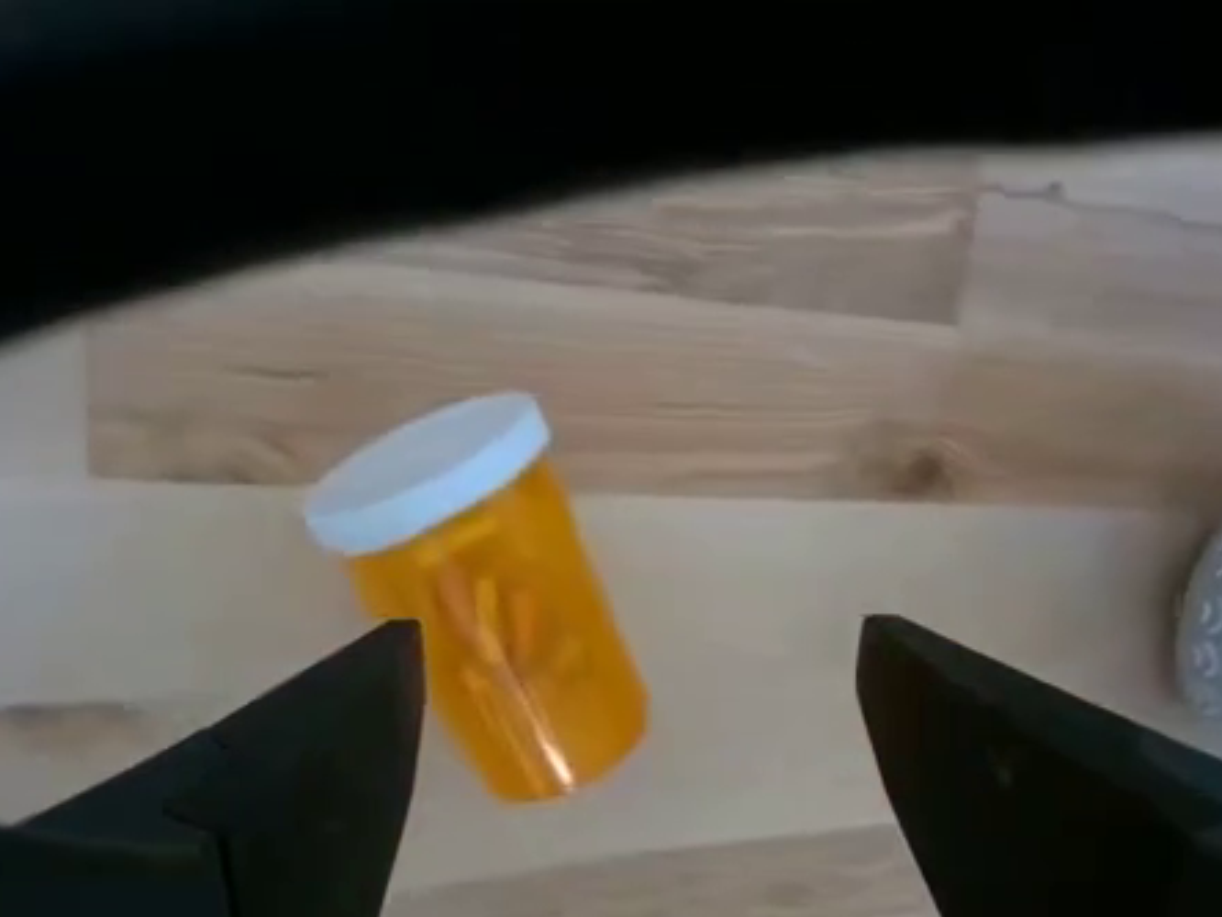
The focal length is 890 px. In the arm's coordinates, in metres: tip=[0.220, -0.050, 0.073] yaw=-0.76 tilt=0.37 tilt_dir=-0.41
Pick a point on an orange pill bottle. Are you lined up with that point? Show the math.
Orange pill bottle: at (438, 508)
Going straight down, the gripper lands at: (543, 564)
Error right in the image ≈ -0.017 m
Error up in the image ≈ 0.011 m
Image right, in the arm's axes = (cos(yaw), sin(yaw)) = (cos(-0.76), sin(-0.76)) = (0.725, -0.689)
Image up, in the arm's axes = (-sin(yaw), cos(yaw)) = (0.689, 0.725)
Move = error right × image right + error up × image up = -0.017 × (0.725, -0.689) + 0.011 × (0.689, 0.725) = (-0.005, 0.020) m
New position = tip + move = (0.220, -0.050) + (-0.005, 0.020) = (0.215, -0.030) m
Distance to move = √((-0.005)² + 0.020²) = 0.021 m
Lined up (within 0.02 m)? 0.021 ≥ 0.02, so no
